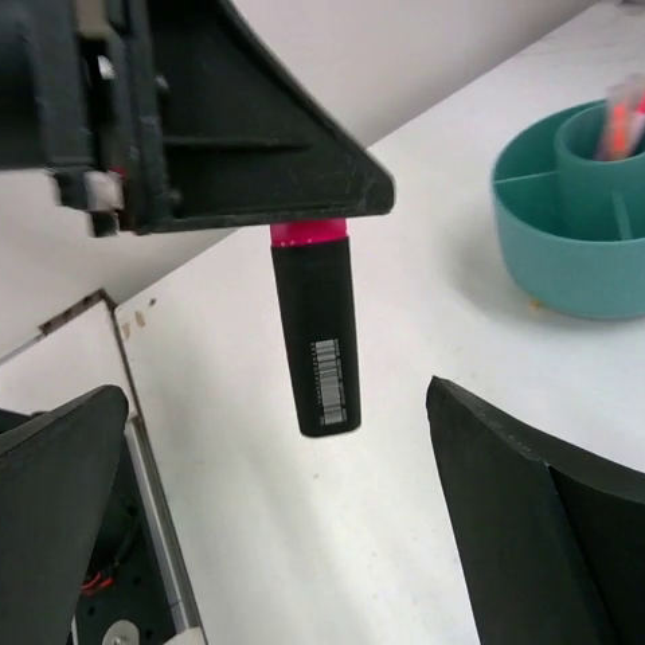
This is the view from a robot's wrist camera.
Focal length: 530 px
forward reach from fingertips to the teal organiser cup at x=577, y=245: 15.9 centimetres
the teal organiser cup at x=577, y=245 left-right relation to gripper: right
